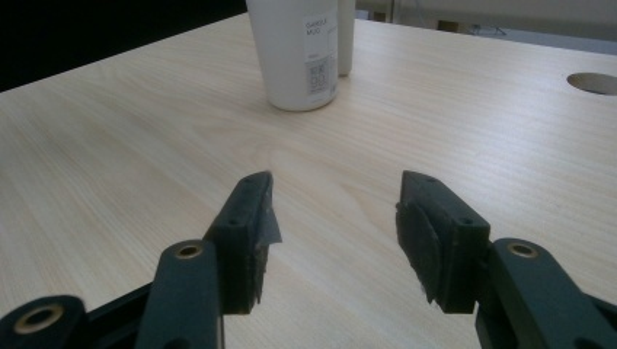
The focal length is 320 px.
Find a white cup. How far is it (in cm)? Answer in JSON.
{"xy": [291, 23], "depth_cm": 23.5}
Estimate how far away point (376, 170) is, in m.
0.223
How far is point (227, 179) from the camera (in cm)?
22.7
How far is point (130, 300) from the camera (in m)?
0.064
